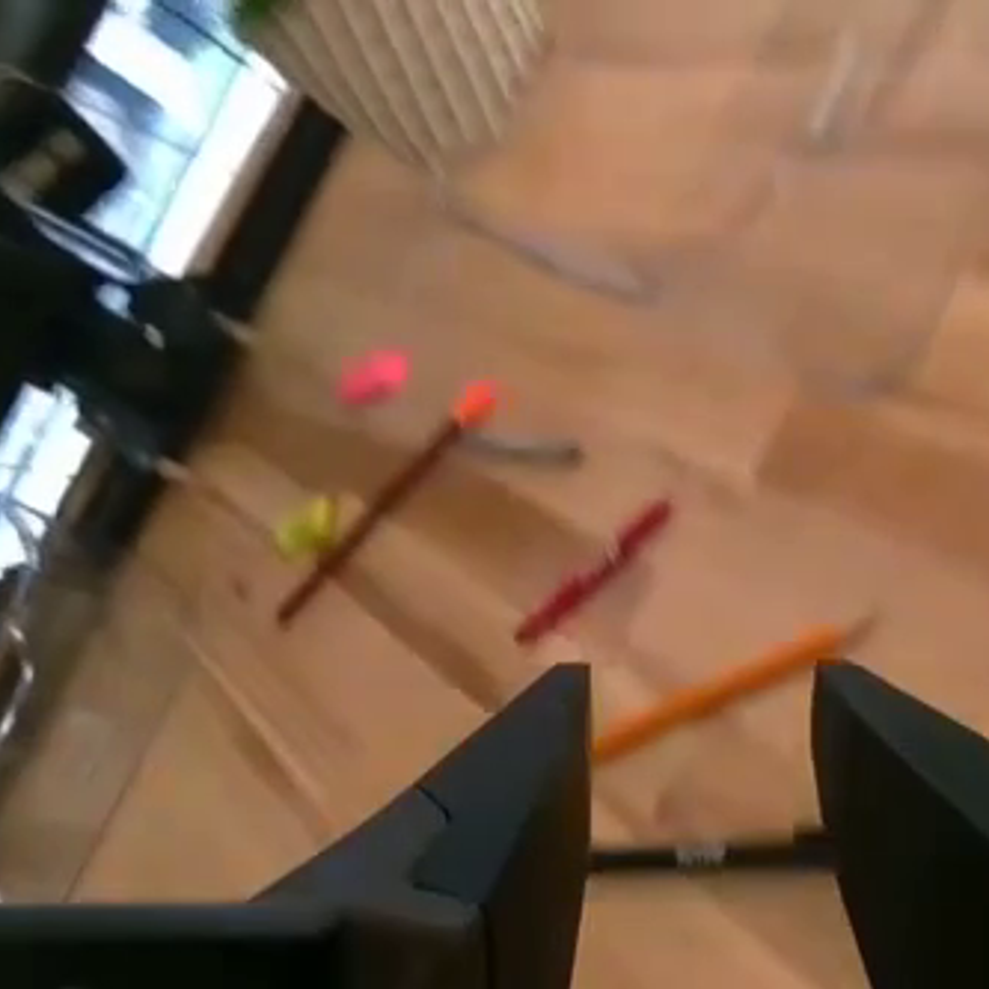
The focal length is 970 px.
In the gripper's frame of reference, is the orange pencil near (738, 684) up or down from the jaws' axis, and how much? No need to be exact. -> Down: 11 cm
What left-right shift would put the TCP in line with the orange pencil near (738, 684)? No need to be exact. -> Right: 3 cm
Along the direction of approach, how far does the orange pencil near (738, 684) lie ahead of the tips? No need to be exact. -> 20 cm
